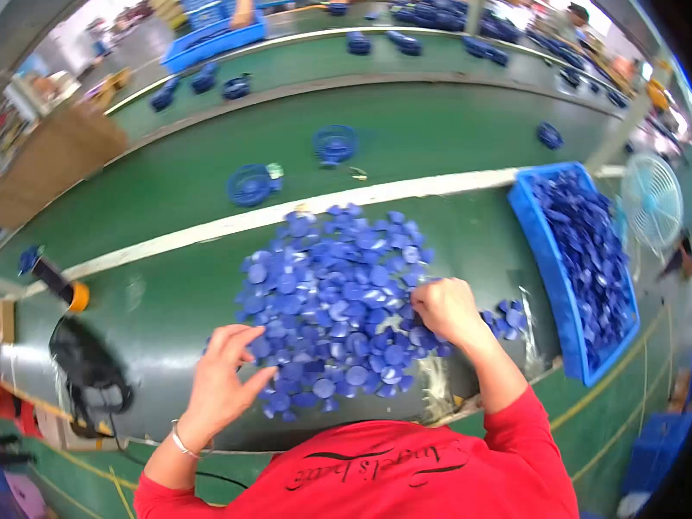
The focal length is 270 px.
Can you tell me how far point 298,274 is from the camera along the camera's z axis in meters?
0.403

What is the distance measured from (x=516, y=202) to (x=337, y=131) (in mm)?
397

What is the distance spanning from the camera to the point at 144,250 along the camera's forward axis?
0.438m

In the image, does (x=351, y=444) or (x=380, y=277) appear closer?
(x=351, y=444)

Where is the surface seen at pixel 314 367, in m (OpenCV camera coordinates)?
(-0.044, 0.163, 0.376)

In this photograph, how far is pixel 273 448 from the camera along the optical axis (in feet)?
1.160

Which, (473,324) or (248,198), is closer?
(473,324)

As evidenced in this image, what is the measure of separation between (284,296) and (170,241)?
268mm

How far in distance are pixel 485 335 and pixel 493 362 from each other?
0.040m

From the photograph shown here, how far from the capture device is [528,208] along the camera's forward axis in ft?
1.361

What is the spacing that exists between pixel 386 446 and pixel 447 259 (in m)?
0.319

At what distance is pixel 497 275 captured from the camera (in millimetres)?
434

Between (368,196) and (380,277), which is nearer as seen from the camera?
(380,277)

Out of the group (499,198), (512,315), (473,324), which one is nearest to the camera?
(473,324)

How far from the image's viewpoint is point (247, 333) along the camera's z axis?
29.7 centimetres

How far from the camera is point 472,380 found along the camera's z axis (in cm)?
37.4

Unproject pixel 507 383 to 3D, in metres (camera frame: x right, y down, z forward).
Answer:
(0.233, 0.171, 0.295)

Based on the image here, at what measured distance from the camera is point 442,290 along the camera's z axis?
33.3cm

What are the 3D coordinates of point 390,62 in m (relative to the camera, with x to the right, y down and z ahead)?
(0.165, -0.632, 0.678)

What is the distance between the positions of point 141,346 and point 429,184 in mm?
641

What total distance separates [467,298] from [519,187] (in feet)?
0.924

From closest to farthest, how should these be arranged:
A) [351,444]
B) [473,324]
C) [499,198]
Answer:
[351,444], [473,324], [499,198]

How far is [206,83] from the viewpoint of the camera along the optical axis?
0.615 metres
